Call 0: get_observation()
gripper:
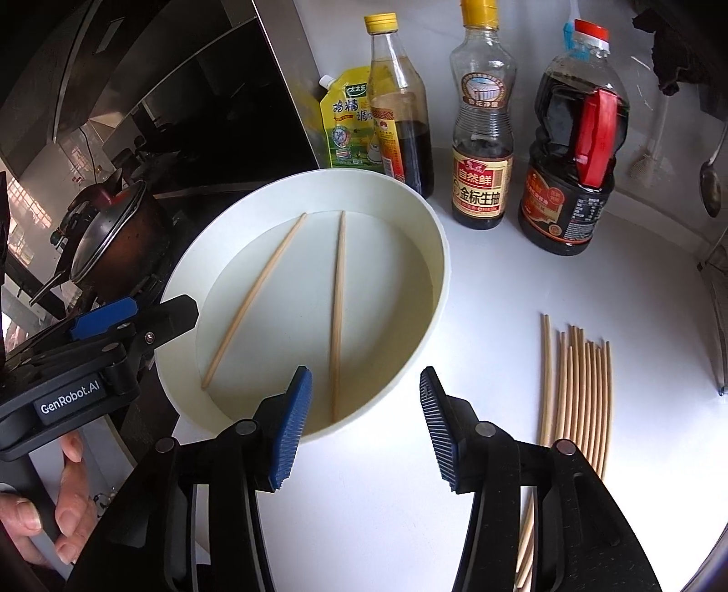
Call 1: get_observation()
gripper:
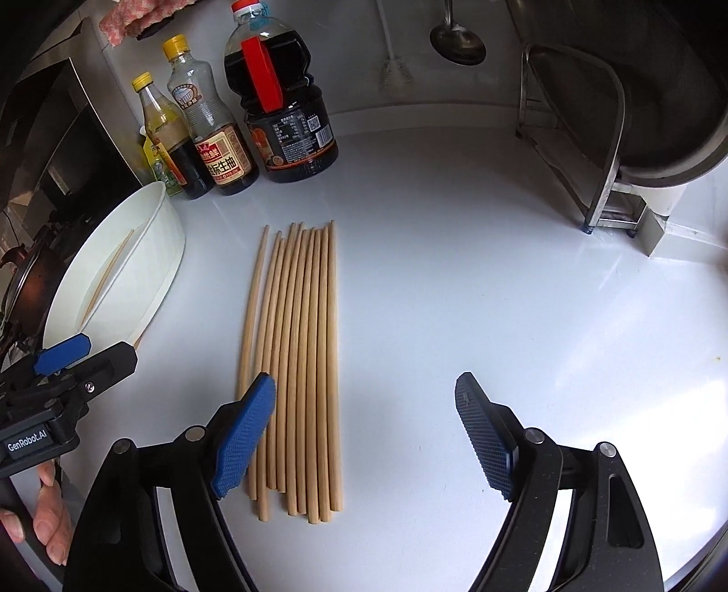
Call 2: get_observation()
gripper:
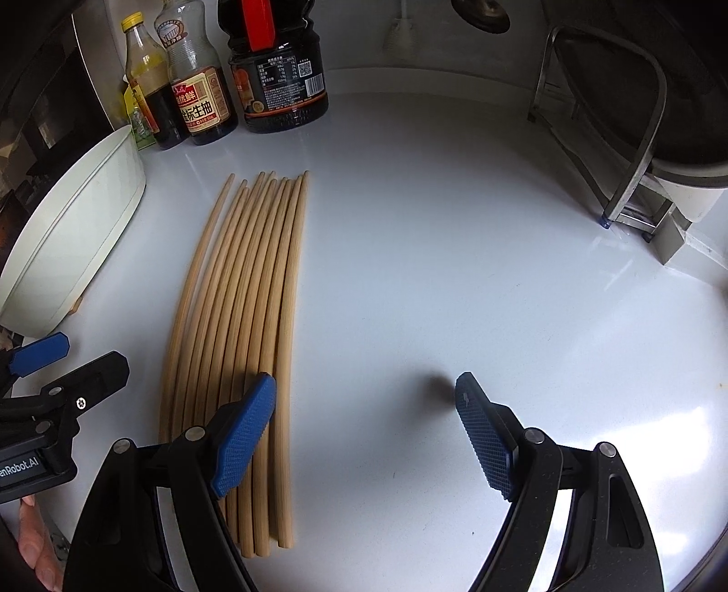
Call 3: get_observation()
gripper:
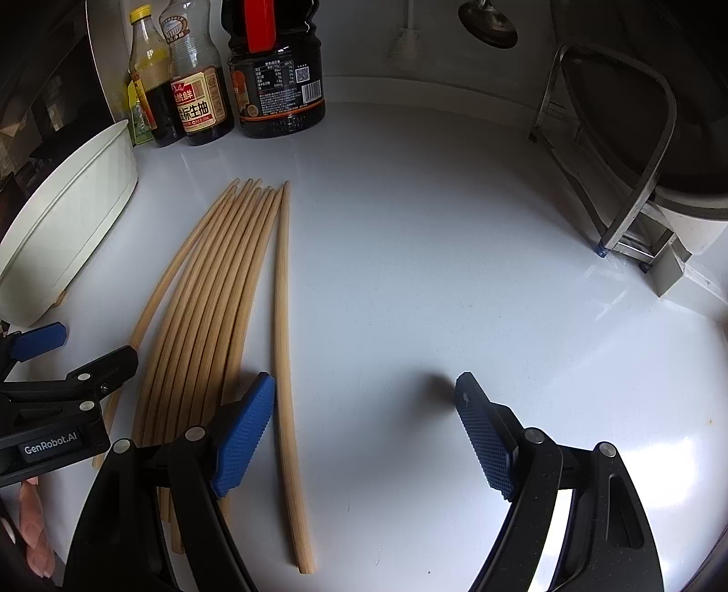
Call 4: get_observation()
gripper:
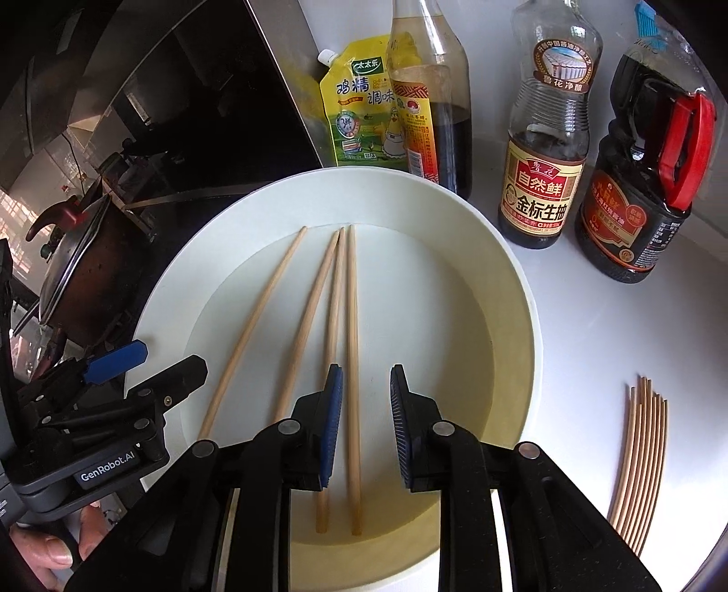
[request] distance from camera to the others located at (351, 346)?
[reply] Approximately 19.0 cm
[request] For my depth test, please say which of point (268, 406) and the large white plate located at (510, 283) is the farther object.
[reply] Point (268, 406)
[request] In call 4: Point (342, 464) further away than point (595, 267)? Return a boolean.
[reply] False
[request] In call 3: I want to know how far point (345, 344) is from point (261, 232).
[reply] Approximately 9.4 cm
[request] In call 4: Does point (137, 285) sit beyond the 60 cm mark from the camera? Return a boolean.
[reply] False
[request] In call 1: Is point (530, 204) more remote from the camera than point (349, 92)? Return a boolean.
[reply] False
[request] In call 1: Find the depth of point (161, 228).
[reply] Approximately 23.2 cm
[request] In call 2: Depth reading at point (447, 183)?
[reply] Approximately 19.0 cm
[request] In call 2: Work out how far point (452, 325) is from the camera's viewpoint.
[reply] Approximately 13.6 cm
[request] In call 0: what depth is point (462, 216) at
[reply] Approximately 30.2 cm
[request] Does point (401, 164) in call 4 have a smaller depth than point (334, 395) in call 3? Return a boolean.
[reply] False
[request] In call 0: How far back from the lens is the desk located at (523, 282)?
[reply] Approximately 26.0 cm
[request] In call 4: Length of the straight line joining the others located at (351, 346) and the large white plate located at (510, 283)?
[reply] Approximately 11.0 cm
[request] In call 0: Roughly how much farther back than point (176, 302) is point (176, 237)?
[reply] Approximately 23.6 cm
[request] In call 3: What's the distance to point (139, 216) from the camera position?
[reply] Approximately 19.3 cm
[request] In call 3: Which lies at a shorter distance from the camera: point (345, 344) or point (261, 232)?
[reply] Point (345, 344)
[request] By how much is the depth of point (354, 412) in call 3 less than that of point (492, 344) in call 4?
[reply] 5.5 cm
